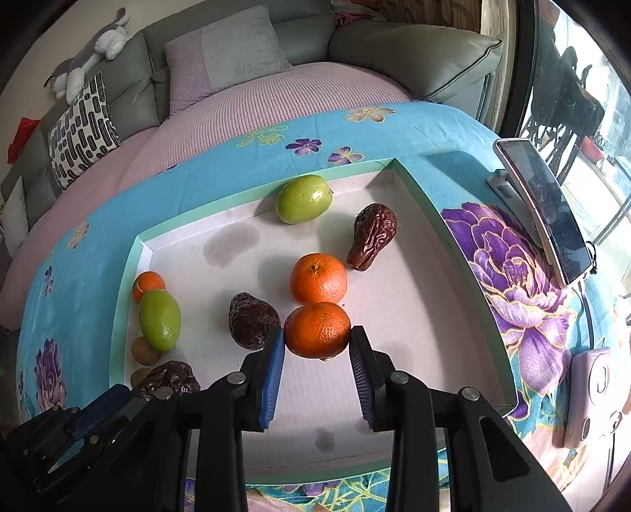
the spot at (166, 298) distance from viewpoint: 168 mm.
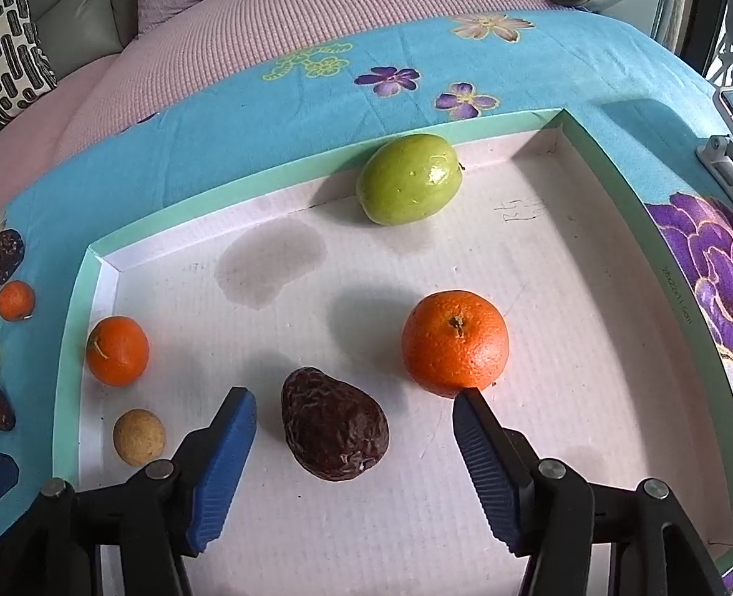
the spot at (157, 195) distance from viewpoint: 241 mm.
